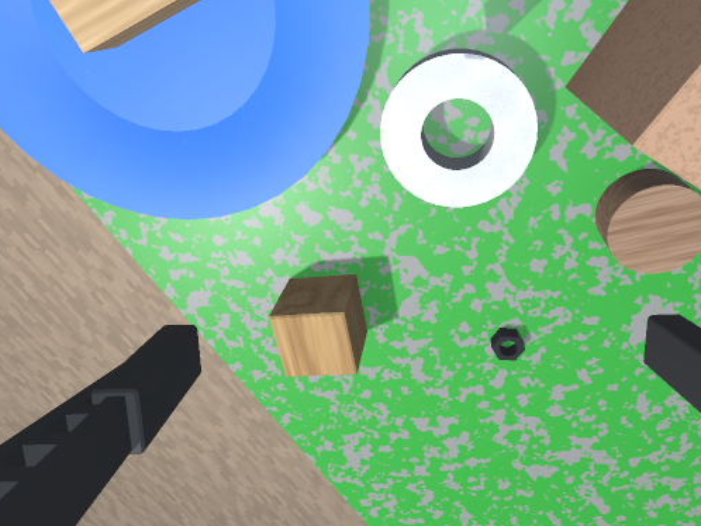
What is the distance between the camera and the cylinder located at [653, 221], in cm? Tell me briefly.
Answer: 21.7 centimeters from the camera.
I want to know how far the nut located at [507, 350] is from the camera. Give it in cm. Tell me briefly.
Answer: Approximately 28.6 centimeters.
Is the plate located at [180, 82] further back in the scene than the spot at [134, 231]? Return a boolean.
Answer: False
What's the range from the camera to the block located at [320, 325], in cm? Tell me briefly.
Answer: Looks like 25.6 centimeters.
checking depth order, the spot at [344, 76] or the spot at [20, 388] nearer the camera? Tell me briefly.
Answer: Pretty sure it's the spot at [344, 76].
